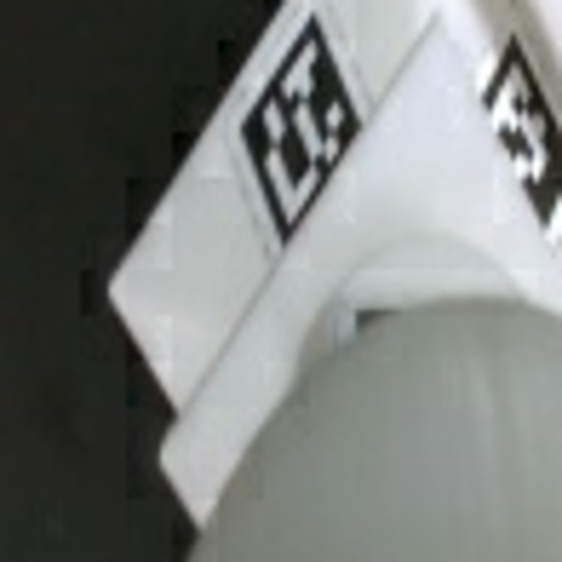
Q1. Quick one: depth of point 490,77 in cm?
A1. The camera depth at point 490,77 is 18.1 centimetres.

Q2. Can you measure point 490,77 to point 496,65 in cm?
A2. Between point 490,77 and point 496,65, the distance is 0.2 centimetres.

Q3. What is the depth separation between point 369,484 and point 94,427, the farther of the two in cm?
A3. Seen from the camera, point 94,427 lies further off than point 369,484 by about 14.2 centimetres.

Q4. How far off is point 94,427 from point 169,404 in cm?
A4. The straight-line distance between point 169,404 and point 94,427 is 1.7 centimetres.

Q5. Length of the straight line joining point 203,421 and point 272,255 in cm?
A5. The 3D distance between point 203,421 and point 272,255 comes to 4.1 centimetres.

Q6. What's the range from the camera to point 169,404 in cm?
A6. Relative to the camera, point 169,404 sits at a depth of 21.0 centimetres.

